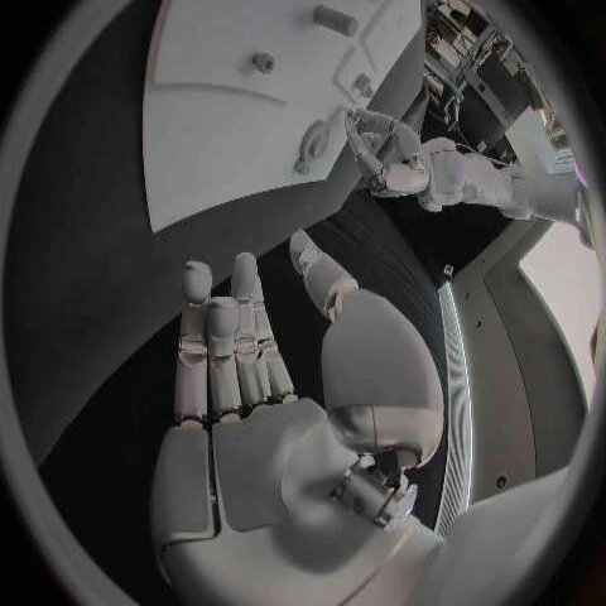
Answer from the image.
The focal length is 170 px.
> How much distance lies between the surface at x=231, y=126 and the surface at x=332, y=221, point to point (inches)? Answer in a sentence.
The straight-line distance between the surface at x=231, y=126 and the surface at x=332, y=221 is 74.9 inches.
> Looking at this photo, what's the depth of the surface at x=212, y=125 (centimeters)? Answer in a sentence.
In this image, the depth of the surface at x=212, y=125 is roughly 10.8 centimeters.
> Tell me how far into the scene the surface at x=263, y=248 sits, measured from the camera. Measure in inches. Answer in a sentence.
The surface at x=263, y=248 appears at a camera distance of 16.4 inches.
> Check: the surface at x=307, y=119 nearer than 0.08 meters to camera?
No
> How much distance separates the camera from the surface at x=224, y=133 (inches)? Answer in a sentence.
The range from the camera to the surface at x=224, y=133 is 4.8 inches.
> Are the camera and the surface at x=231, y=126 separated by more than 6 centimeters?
Yes
